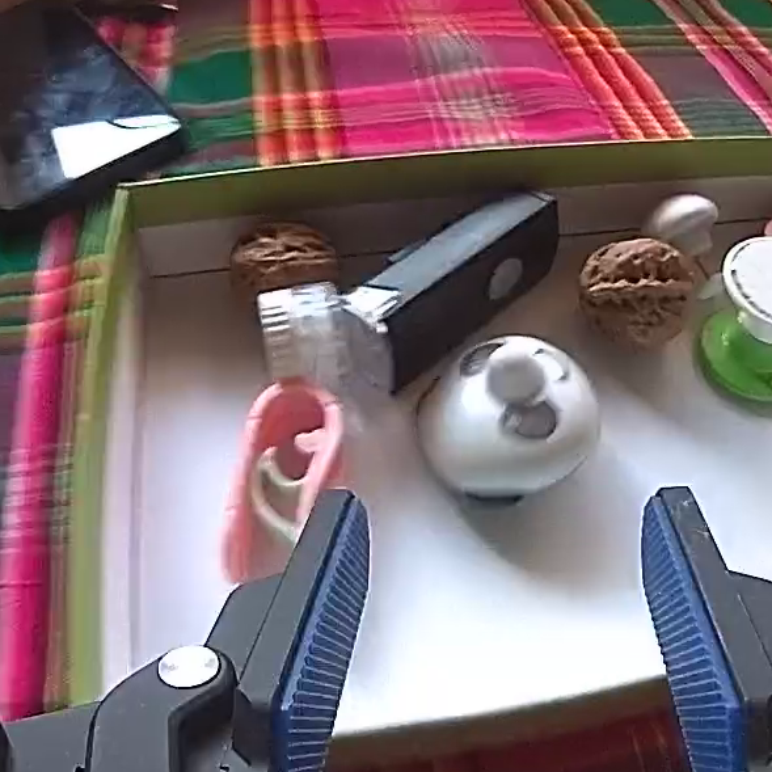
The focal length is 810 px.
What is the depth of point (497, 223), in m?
0.21
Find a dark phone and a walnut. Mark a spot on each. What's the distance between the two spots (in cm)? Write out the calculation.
Dark phone: at (47, 115), depth: about 26.4 cm
Walnut: at (631, 287), depth: about 20.5 cm
Offset across the image: about 21.5 cm
Depth offset = 26.4 - 20.5 = 5.9 cm
Total distance = sqrt(offset across the image^2 + depth offset^2) = sqrt(21.5^2 + 5.9^2) = 22.3 cm
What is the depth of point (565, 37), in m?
0.35
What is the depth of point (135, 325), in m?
0.20
